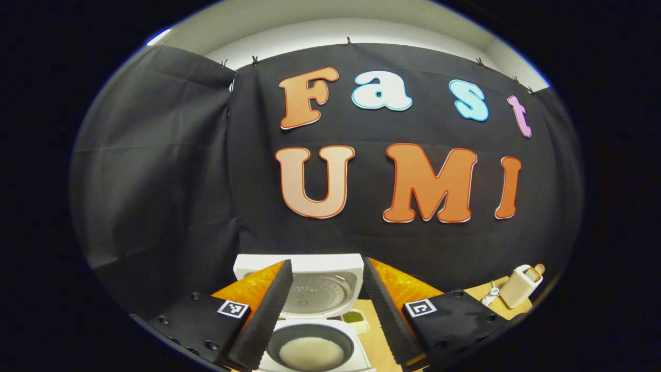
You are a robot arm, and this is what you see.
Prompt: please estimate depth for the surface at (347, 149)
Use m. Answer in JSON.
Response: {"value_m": 0.607}

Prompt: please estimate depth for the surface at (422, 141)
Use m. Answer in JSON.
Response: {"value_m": 0.514}

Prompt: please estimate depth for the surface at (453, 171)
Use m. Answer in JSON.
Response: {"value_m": 0.482}

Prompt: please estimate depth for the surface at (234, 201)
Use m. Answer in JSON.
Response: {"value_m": 0.777}

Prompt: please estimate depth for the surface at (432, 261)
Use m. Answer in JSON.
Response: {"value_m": 0.522}

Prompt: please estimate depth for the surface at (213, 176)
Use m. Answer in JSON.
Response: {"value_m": 0.658}

